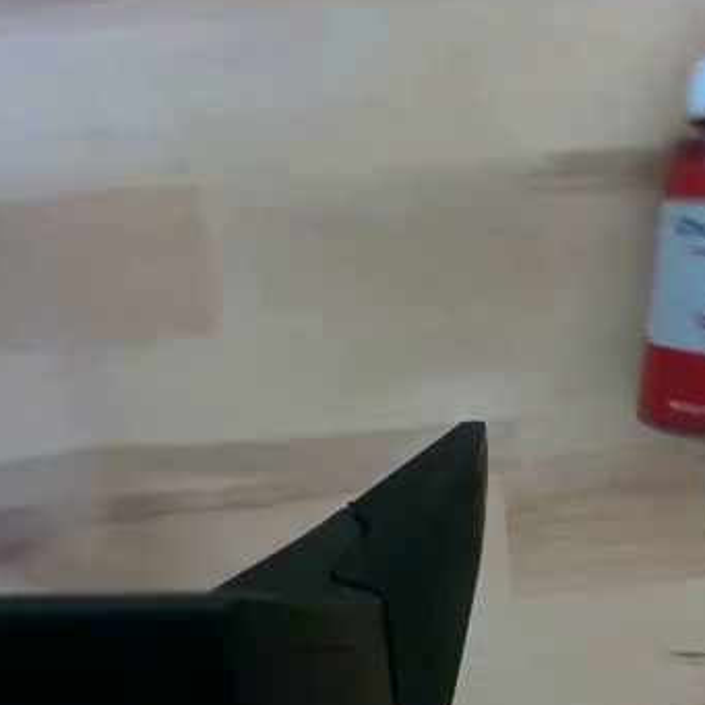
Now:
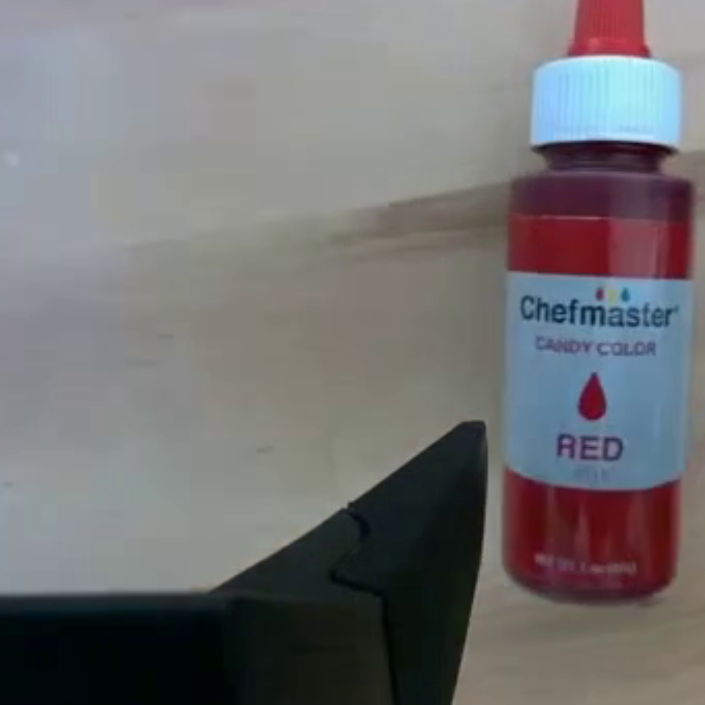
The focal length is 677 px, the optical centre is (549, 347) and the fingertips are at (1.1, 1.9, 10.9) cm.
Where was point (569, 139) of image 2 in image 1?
out of view
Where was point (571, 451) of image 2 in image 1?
out of view
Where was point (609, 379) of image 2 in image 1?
out of view
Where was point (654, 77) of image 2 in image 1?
out of view
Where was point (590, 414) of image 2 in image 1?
out of view
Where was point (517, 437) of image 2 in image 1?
[663, 316]
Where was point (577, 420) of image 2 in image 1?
out of view
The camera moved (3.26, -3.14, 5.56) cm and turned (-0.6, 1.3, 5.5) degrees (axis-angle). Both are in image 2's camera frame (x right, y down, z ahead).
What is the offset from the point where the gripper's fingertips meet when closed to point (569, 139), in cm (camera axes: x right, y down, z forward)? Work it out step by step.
In image 1: out of view, so can't triangulate
Depth ≈ 12.5 cm
Right of the camera = (x − centre x) × depth ÷ focal length = (569 − 549) × 12.5 ÷ 677 = 0.4 cm
Down from the camera = (y − centre y) × depth ÷ focal length = (139 − 347) × 12.5 ÷ 677 = -3.8 cm
Offset = (right, down, depth) − fingertips = (0.4, -3.8, 12.5) − (1.1, 1.9, 10.9) = (-0.7, -5.7, 1.6) cm
Between the fingers? no
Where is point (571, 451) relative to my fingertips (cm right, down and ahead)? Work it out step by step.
In image 1: out of view, so can't triangulate
Depth ≈ 12.4 cm
Right of the camera = (x − centre x) × depth ÷ focal length = (571 − 549) × 12.4 ÷ 677 = 0.4 cm
Down from the camera = (y − centre y) × depth ÷ focal length = (451 − 347) × 12.4 ÷ 677 = 1.9 cm
Offset = (right, down, depth) − fingertips = (0.4, 1.9, 12.4) − (1.1, 1.9, 10.9) = (-0.7, 0.0, 1.5) cm
Between the fingers? maybe
